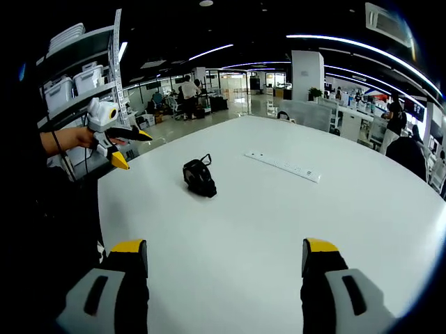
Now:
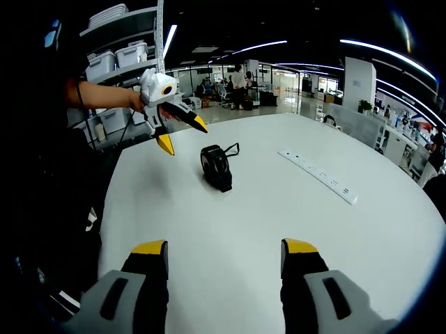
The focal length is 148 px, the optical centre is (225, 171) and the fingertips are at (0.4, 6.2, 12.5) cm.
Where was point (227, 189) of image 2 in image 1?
[213, 194]
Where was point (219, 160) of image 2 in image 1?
[203, 171]
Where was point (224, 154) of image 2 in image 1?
[204, 165]
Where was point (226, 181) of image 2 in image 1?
[211, 188]
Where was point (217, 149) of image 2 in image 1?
[198, 163]
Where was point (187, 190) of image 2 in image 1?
[178, 202]
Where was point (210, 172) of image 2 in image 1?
[196, 183]
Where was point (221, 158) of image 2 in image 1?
[204, 170]
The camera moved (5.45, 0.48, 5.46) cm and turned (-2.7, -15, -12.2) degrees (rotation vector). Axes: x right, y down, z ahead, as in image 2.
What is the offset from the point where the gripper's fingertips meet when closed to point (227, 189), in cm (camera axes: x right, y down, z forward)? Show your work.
Same point in image 1: (213, 194)
Lens distortion: small
Corrected for the turn = (213, 194) rotated by (2.7, 15, 12.2) degrees = (248, 188)
Disparity in x = 248 - 227 = 21 px
Pixels from centre = 248 - 225 = 23 px
Depth = (focal length * move right - pixels from centre * move ahead) / disparity = (148 * 5.45 - 23 * 5.46) / 21 = (806.6 - 125.58) / 21 = 681.02 / 21 = 32.4 cm
Right of the camera = (x - centre x) * depth / focal length = (227 - 225) * 32.4 / 148 = 0.4 cm
Down from the camera = (y - centre y) * depth / focal length = (189 - 171) * 32.4 / 148 = 3.9 cm
From the fingertips = (right, down, depth) - fingertips = (0.4, 3.9, 32.4) - (0.4, 6.2, 12.5) = (0.0, -2.3, 19.9) cm
Between the fingers? no
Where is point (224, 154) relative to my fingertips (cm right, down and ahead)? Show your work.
Same point in image 1: (204, 165)
Lens distortion: small
Corrected for the turn = (204, 165) rotated by (2.7, 15, 12.2) degrees = (245, 158)
Disparity in x = 245 - 224 = 21 px
Pixels from centre = 245 - 225 = 20 px
Depth = (focal length * move right - pixels from centre * move ahead) / disparity = (148 * 5.45 - 20 * 5.46) / 21 = (806.6 - 109.2) / 21 = 697.4 / 21 = 33.2 cm
Right of the camera: about -0.3 cm
Down from the camera: about -4.0 cm
From the fingertips = (right, down, depth) - fingertips = (-0.3, -4.0, 33.2) - (0.4, 6.2, 12.5) = (-0.7, -10.2, 20.7) cm
Between the fingers? no
